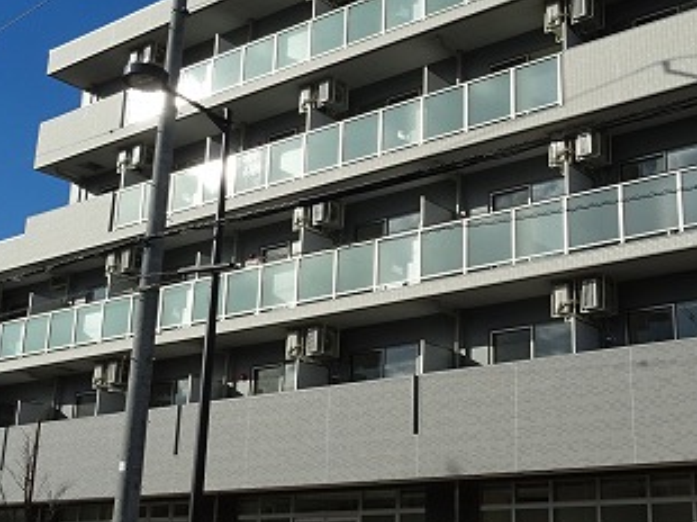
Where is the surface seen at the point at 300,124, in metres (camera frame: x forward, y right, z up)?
(27.15, -1.26, 3.64)

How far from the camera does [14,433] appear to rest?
29.4 meters

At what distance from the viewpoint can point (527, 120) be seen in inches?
799

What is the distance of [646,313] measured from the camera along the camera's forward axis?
62.4 ft

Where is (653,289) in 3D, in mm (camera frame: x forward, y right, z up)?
(18995, 5915, -547)

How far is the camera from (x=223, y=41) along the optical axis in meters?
29.9

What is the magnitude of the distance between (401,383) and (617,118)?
6.84m

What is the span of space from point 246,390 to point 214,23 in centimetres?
1086

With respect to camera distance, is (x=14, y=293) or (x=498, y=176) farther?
(x=14, y=293)

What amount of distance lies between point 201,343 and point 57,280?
884 centimetres

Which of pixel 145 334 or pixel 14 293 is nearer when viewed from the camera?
pixel 145 334

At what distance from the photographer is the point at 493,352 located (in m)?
21.0

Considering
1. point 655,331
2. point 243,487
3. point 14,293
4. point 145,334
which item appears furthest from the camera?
point 14,293

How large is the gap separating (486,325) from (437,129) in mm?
4437

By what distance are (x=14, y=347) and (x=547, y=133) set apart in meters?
17.5

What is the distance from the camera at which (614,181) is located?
65.8 feet

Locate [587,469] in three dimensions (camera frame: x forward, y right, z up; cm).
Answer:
(1736, 421, -367)

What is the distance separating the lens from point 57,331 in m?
28.9

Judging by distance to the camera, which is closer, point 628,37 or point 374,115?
point 628,37

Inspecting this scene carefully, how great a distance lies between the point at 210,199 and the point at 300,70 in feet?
13.3

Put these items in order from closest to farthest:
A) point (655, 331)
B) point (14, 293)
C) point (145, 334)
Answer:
point (145, 334), point (655, 331), point (14, 293)

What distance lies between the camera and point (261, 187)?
2533 cm

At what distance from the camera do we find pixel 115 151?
103ft
